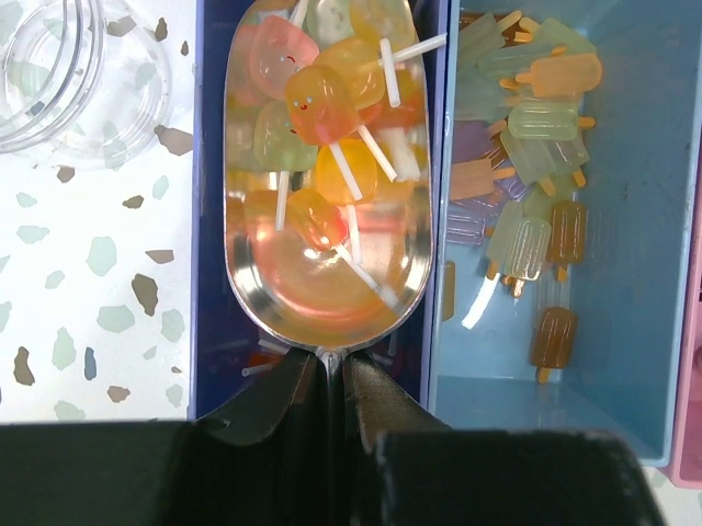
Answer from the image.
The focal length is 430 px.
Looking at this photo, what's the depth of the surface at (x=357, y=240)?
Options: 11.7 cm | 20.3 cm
11.7 cm
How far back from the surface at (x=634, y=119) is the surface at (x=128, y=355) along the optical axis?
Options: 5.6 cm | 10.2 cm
5.6 cm
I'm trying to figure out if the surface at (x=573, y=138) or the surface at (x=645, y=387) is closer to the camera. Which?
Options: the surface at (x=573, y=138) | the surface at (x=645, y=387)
the surface at (x=645, y=387)
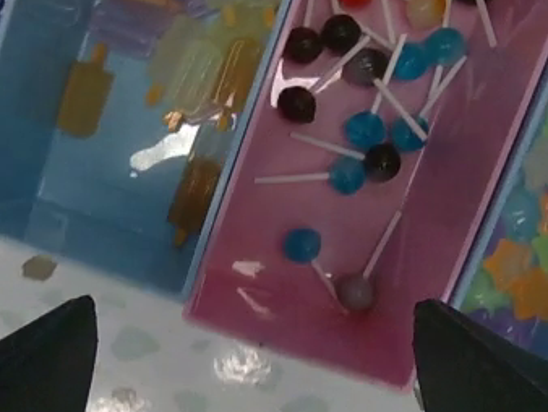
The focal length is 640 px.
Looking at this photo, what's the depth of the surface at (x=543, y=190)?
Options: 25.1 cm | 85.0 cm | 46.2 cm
25.1 cm
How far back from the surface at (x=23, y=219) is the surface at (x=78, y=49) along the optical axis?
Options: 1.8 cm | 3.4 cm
3.4 cm
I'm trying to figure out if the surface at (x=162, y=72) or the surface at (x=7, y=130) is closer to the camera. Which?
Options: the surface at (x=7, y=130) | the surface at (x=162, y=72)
the surface at (x=7, y=130)
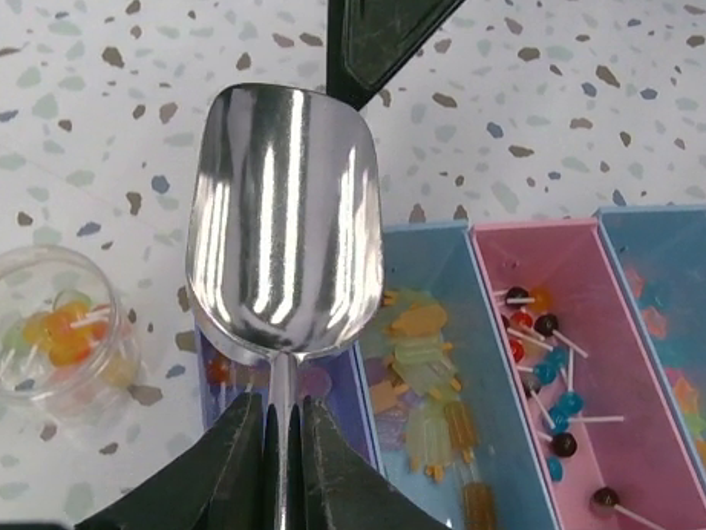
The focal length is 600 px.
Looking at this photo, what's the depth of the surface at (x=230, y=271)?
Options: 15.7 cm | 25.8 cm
15.7 cm
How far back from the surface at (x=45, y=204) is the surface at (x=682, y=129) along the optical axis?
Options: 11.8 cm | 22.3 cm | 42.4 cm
11.8 cm
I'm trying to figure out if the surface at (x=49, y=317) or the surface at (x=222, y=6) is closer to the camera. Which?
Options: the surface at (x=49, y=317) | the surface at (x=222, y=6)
the surface at (x=49, y=317)
